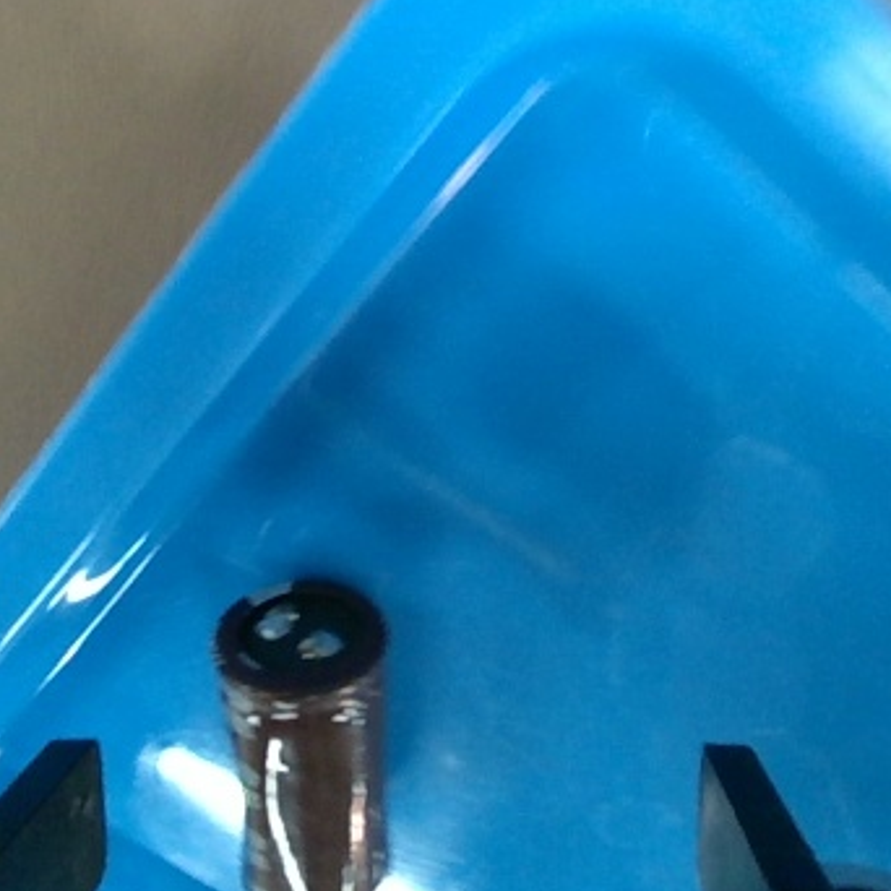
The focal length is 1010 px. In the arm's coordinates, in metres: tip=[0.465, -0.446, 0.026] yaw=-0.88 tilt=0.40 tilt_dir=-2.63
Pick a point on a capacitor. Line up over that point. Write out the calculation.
Capacitor: pixel (306, 749)
Going straight down, the gripper lands at: (418, 688)
Offset right in the picture ≈ -0.014 m
Offset up in the picture ≈ 0.009 m, after correcting for the viewing angle (in raw pixels, the point is below the landing spot)
Picture right, in the arm's axes = (cos(yaw), sin(yaw)) = (cos(-0.88), sin(-0.88)) = (0.637, -0.771)
Picture up, in the arm's axes = (-sin(yaw), cos(yaw)) = (0.771, 0.637)
Move = offset right · picture right + offset up · picture up = -0.014 · (0.637, -0.771) + 0.009 · (0.771, 0.637) = (-0.002, 0.017) m
Target = tip + move = (0.465, -0.446) + (-0.002, 0.017) = (0.463, -0.429) m
Distance to move = √((-0.002)² + 0.017²) = 0.017 m
Lined up already (within 0.02 m)? 0.017 < 0.02, so yes
